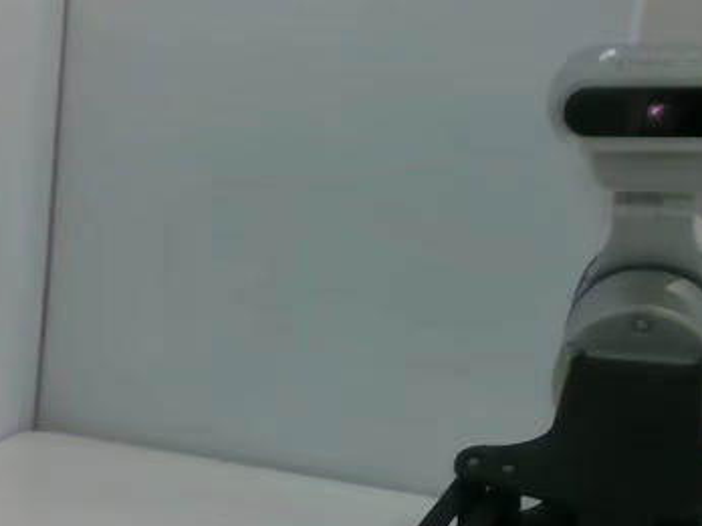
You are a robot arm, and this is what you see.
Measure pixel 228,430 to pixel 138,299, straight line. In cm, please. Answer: Approximately 11.7 centimeters.
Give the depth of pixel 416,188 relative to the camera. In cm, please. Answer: Approximately 85.1 centimeters.
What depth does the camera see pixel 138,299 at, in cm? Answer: Approximately 89.8 centimeters.
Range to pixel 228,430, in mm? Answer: Approximately 899 millimeters.
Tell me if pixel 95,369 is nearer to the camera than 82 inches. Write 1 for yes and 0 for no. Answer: 1
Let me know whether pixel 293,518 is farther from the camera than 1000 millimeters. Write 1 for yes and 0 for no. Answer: 0
